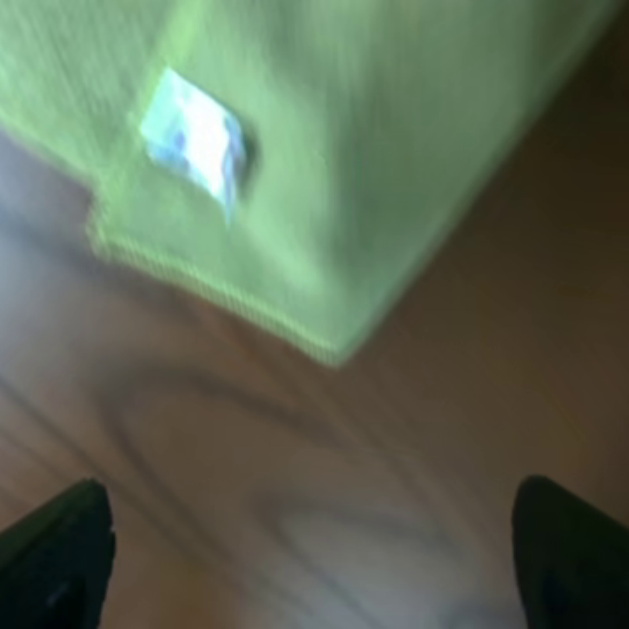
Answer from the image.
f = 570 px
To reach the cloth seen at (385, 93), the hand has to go right.
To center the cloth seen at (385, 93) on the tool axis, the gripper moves 1.1 inches right and 2.3 inches up.
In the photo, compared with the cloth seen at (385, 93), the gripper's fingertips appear lower.
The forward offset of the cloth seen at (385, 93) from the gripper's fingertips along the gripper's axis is 5.3 inches.
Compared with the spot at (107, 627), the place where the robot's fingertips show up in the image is higher.
